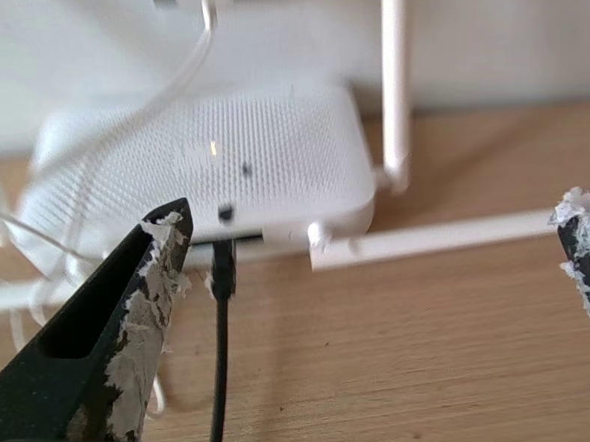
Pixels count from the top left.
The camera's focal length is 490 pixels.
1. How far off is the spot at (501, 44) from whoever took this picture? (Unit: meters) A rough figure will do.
0.35m
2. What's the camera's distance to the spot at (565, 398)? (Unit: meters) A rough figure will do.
0.22m
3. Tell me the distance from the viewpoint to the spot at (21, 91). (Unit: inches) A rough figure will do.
13in
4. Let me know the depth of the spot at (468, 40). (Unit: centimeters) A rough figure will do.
35cm
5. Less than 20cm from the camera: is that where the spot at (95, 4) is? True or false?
False
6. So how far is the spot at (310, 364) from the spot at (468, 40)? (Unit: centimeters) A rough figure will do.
26cm
